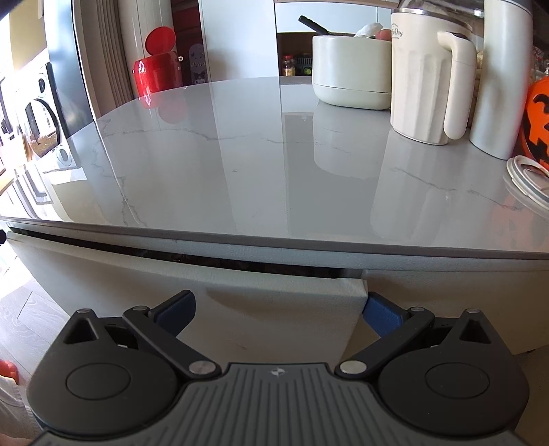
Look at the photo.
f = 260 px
depth check: the cream tissue box near (x=350, y=72) vs the cream jug near (x=429, y=82), which is farther The cream tissue box.
Let me know the depth of the marble tabletop near (x=240, y=165). I need it in mm. Roughly is fine. Don't use digits. Two hundred eleven millimetres.
Quick one: depth of the point at (x=190, y=306) in mm? Roughly is fine. Don't use digits. One hundred fifteen millimetres.
Looking at this photo, would you say the point at (x=441, y=126) is nearer to the camera than the point at (x=107, y=396)? (Y/N) N.
